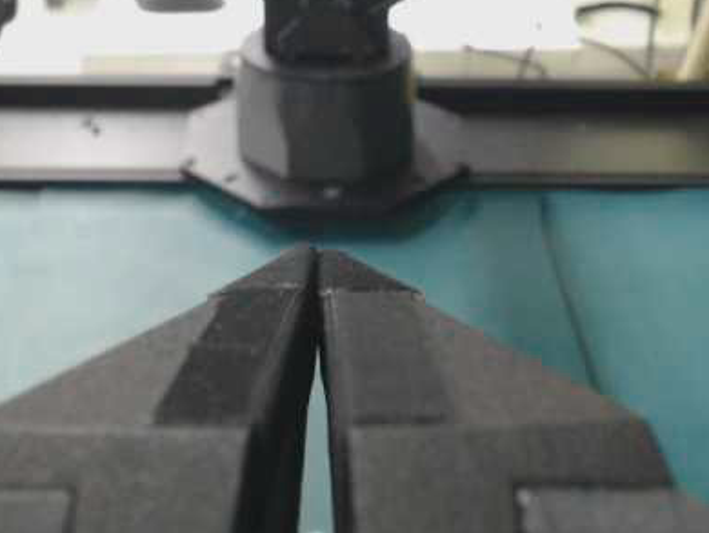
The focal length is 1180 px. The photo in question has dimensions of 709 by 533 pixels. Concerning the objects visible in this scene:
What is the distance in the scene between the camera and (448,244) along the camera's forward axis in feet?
2.507

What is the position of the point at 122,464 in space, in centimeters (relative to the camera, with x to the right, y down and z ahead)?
(-1.8, 1.5, 9.0)

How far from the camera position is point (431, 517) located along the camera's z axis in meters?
0.083

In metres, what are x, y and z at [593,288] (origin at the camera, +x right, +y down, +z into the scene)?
(0.145, 0.013, 0.721)

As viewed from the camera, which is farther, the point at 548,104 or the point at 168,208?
the point at 548,104

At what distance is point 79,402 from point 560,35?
123.6cm

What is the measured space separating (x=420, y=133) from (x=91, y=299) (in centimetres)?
28.4

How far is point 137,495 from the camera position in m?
0.088

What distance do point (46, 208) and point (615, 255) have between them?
14.98 inches

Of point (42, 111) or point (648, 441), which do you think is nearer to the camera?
point (648, 441)

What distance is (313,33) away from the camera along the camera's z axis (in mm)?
740

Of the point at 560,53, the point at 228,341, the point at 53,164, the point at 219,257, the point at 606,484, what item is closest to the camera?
the point at 606,484

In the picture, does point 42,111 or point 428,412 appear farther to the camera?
point 42,111

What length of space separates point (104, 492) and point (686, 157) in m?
0.834

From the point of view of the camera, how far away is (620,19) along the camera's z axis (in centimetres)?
138.0

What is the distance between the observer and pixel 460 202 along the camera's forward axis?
0.812m

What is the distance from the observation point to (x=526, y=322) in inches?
27.14

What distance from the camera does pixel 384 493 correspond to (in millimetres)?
86

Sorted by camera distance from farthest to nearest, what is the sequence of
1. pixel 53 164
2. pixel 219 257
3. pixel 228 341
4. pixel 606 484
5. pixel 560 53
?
1. pixel 560 53
2. pixel 53 164
3. pixel 219 257
4. pixel 228 341
5. pixel 606 484

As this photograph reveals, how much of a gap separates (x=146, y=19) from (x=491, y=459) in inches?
49.48

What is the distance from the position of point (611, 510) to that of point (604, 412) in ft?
0.043

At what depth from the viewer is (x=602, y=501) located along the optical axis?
81 millimetres

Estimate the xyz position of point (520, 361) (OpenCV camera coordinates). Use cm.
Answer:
(1.5, 0.8, 10.5)
